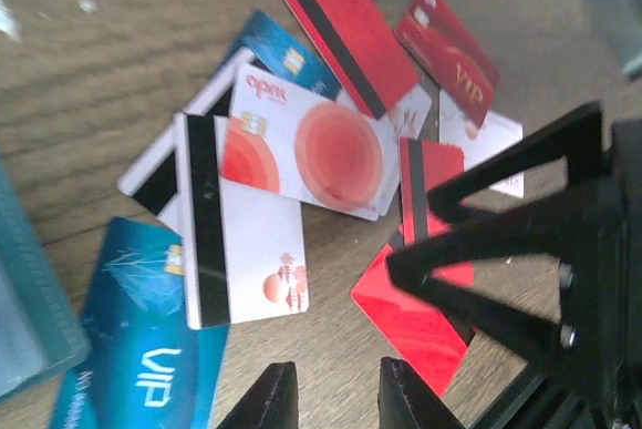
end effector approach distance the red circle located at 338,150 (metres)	0.140
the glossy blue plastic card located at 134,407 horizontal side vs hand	left
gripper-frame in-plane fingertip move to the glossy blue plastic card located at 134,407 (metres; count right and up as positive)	(-0.073, -0.051)
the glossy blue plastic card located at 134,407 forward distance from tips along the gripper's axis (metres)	0.041
